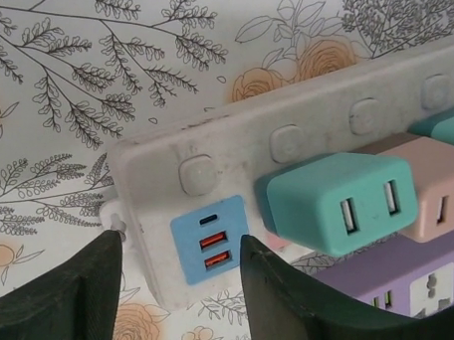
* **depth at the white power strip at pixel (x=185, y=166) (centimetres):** 15.7
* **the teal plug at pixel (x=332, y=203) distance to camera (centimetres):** 12.7
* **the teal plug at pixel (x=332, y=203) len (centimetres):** 6.0
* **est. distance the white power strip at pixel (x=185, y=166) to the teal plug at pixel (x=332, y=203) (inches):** 2.3
